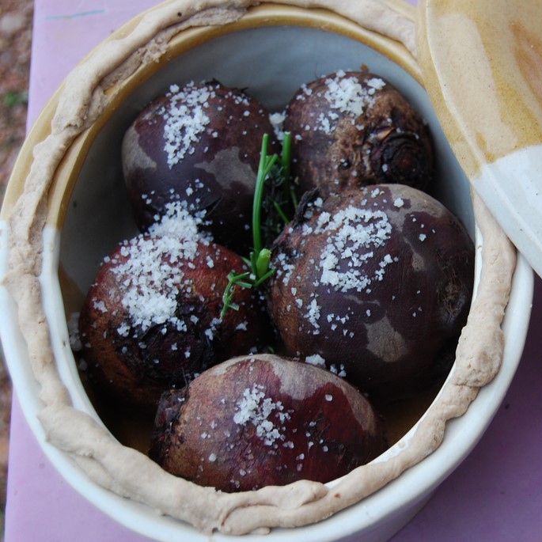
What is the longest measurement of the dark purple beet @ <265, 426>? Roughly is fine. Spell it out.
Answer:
Eight centimetres
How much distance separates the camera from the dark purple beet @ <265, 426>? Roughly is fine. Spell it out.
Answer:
Thirty-nine centimetres
